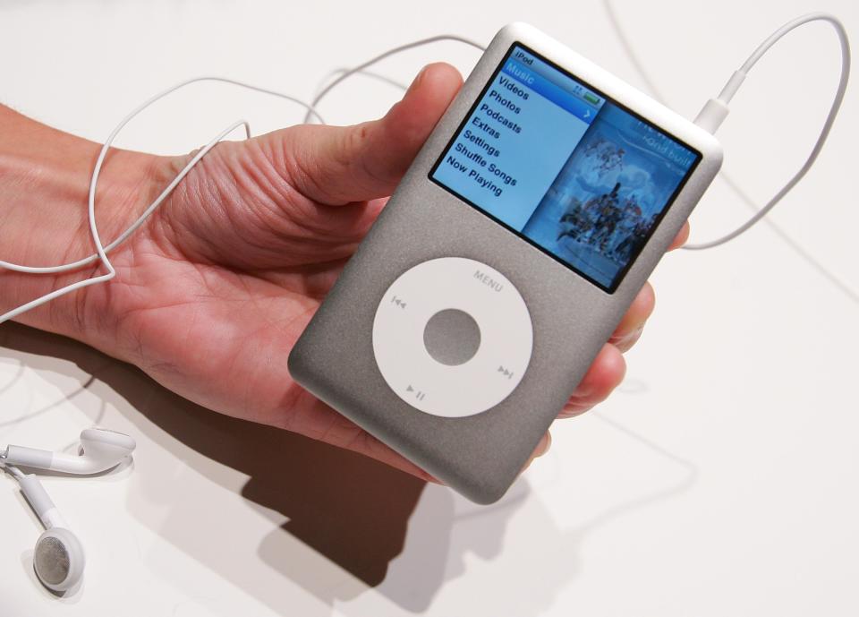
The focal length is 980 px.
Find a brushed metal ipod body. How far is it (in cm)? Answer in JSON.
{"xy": [493, 281], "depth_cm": 23.9}
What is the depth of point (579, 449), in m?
0.291
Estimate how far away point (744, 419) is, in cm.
30.0
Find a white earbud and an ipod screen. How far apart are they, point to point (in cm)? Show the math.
White earbud: at (53, 541), depth: about 25.5 cm
Ipod screen: at (564, 167), depth: about 24.2 cm
Gap in the image plane: about 16.2 cm
Depth gap = 25.5 - 24.2 = 1.3 cm
Distance = sqrt(gap in the image plane^2 + depth gap^2) = sqrt(16.2^2 + 1.3^2) = 16.3 cm
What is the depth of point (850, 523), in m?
0.296
